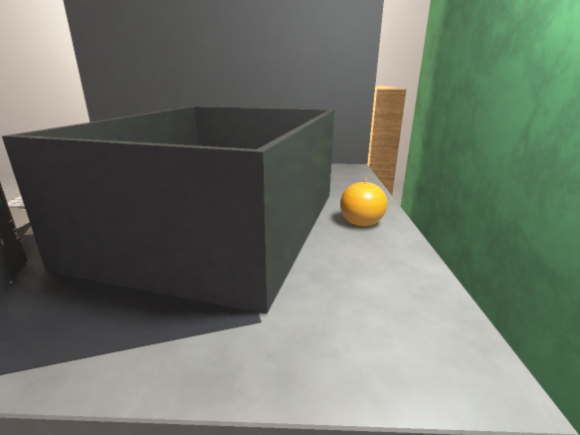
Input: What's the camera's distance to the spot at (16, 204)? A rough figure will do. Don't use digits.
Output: Six hundred seven millimetres.
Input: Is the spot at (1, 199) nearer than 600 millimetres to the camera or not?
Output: Yes.
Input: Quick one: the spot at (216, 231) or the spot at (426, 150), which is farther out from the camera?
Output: The spot at (426, 150).
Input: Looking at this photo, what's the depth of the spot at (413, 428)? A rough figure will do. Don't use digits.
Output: Two hundred forty-two millimetres.
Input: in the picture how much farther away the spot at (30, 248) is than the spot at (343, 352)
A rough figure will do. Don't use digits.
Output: One hundred seventy-seven millimetres.
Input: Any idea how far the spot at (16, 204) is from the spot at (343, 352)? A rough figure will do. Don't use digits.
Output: Six hundred thirty-nine millimetres.
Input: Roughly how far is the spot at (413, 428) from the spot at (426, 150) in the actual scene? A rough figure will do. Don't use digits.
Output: Seven hundred thirteen millimetres.
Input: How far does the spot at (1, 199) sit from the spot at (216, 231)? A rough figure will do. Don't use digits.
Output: Two hundred eighty-six millimetres.
